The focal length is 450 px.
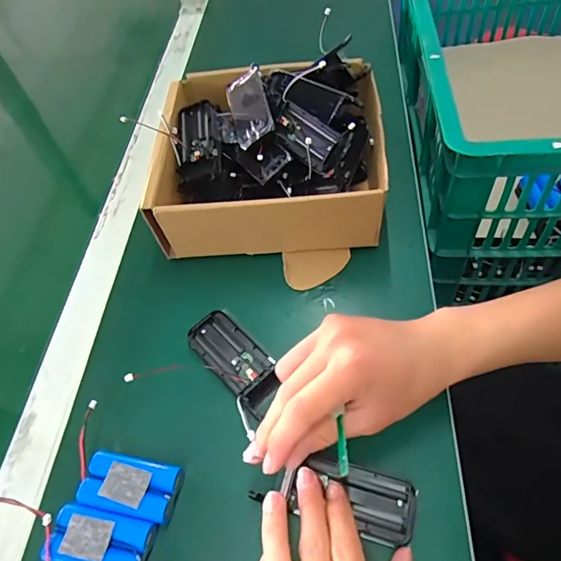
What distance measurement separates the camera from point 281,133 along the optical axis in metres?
0.442

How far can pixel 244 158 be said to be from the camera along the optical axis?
44.5cm

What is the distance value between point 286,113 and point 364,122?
86 millimetres

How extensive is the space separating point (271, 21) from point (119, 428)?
865 mm

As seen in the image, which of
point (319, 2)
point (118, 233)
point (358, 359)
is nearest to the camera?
point (358, 359)

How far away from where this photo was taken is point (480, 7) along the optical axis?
693 mm

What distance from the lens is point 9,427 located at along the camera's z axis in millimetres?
382

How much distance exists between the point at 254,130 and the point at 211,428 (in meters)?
0.273

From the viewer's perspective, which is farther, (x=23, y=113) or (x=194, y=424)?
(x=23, y=113)

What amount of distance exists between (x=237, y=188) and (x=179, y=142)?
72 mm

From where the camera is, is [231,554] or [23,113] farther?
[23,113]

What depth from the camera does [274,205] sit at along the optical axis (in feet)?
1.213

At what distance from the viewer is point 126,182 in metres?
0.514

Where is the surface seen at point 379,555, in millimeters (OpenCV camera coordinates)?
(63, 175, 285)

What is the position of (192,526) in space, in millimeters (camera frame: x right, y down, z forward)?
(-60, 169, 307)

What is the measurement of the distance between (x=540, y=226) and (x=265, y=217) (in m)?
0.322

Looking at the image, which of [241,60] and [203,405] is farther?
[241,60]

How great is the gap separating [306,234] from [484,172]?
17.3cm

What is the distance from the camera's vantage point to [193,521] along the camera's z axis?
1.013 ft

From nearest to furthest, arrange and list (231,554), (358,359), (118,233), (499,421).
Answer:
(358,359)
(231,554)
(499,421)
(118,233)

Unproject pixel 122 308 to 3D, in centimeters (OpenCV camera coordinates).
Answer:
(-14.7, 2.6, 41.8)

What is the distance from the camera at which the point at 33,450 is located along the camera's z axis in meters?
0.345

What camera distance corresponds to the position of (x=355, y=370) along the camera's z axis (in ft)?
0.873
